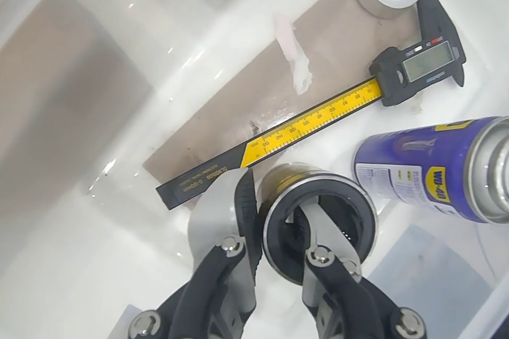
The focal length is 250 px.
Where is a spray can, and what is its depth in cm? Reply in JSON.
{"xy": [491, 169], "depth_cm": 8.6}
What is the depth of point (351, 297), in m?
0.077
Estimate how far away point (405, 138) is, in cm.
13.3
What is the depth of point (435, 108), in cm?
18.7
